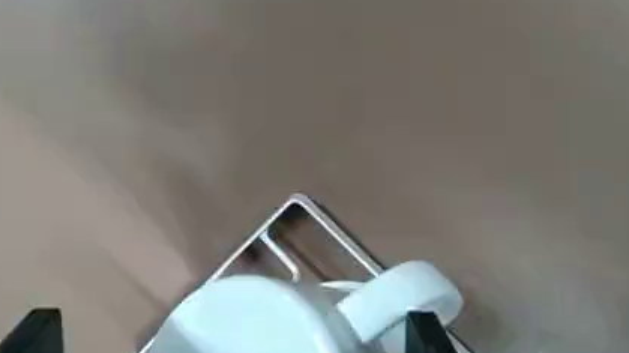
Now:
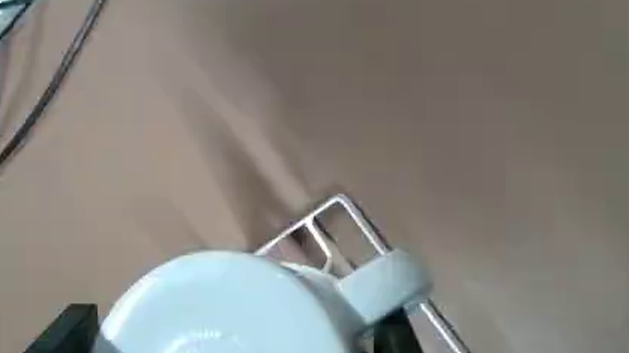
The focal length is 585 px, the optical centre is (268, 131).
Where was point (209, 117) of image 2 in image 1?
[119, 131]
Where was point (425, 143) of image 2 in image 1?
[385, 113]
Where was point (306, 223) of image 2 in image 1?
[261, 236]
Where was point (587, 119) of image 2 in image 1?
[571, 47]
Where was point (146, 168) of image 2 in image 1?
[53, 209]
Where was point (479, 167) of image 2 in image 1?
[455, 130]
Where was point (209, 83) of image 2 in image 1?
[111, 89]
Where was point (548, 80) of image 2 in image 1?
[516, 9]
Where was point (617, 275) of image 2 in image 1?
out of view
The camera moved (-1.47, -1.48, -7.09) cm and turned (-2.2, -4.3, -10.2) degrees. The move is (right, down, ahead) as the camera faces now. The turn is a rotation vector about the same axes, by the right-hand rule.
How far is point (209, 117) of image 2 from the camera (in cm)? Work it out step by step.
Same point in image 1: (119, 131)
Lens distortion: small
With the camera's turn undone = (119, 131) rotated by (2.2, 4.3, 10.2) degrees = (169, 87)
Disparity in x = 169 − 209 = -40 px
Pixels from centre = 169 − 268 = -99 px
Depth = (focal length × move right − pixels from centre × move ahead) / disparity = (585 × (-1.47) − (-99) × (-7.09)) / (-40) = (-859.95 − 701.91) / (-40) = -1561.86 / (-40) = 39.0 cm
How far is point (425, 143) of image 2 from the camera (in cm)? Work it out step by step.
Same point in image 1: (385, 113)
Lens distortion: small
With the camera's turn undone = (385, 113) rotated by (2.2, 4.3, 10.2) degrees = (435, 115)
Disparity in y = 115 − 143 = -28 px
Pixels from centre = 115 − 131 = -16 px
Depth = (focal length × move down − pixels from centre × move ahead) / disparity = (585 × (-1.48) − (-16) × (-7.09)) / (-28) = (-865.8 − 113.44) / (-28) = -979.24 / (-28) = 35.0 cm
